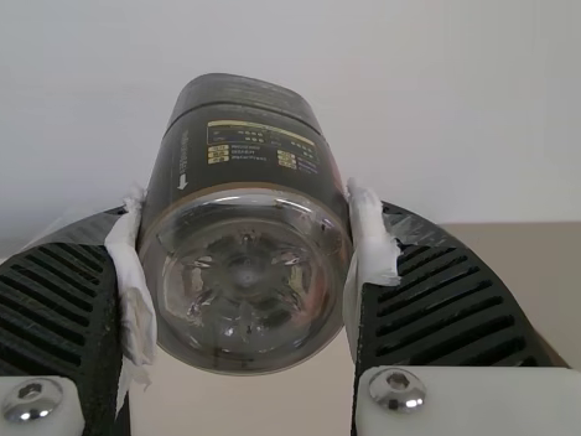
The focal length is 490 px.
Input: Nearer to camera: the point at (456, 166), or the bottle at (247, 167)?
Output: bottle at (247, 167)
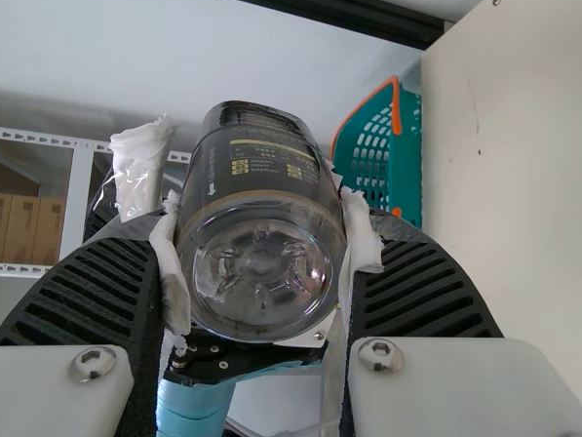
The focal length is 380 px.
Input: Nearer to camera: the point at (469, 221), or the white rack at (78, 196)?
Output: point at (469, 221)
